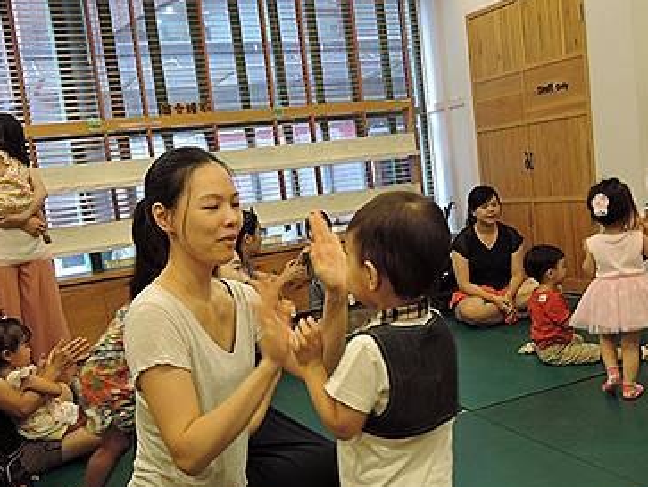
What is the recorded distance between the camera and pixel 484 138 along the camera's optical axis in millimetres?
7074

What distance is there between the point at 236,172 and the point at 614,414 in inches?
155

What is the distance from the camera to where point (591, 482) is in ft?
8.64

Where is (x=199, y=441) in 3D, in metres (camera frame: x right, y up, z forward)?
(-0.25, -0.39, 1.52)

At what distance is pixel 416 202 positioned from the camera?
1568 mm

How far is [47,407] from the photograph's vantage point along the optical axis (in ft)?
10.5

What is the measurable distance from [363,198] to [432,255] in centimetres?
537

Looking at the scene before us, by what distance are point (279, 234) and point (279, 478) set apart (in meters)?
4.55

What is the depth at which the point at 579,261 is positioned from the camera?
6119 millimetres

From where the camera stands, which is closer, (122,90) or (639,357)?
(639,357)

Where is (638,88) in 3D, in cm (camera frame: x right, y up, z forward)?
(217, 107, 533)

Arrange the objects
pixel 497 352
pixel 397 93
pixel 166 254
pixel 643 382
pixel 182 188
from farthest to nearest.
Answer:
pixel 397 93, pixel 497 352, pixel 643 382, pixel 166 254, pixel 182 188

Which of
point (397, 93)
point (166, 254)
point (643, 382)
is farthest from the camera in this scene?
point (397, 93)

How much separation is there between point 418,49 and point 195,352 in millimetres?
6707

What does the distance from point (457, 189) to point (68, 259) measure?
3.79 m

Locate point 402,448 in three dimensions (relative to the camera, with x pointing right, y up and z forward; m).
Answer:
(0.16, -0.42, 1.58)

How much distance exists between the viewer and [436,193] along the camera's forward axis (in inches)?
320

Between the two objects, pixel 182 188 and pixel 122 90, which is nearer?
pixel 182 188

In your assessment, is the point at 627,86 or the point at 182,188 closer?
the point at 182,188

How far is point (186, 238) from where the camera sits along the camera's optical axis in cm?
168

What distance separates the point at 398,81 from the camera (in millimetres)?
7788

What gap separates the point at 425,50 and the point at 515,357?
434 cm

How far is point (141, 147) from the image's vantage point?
6.73 metres
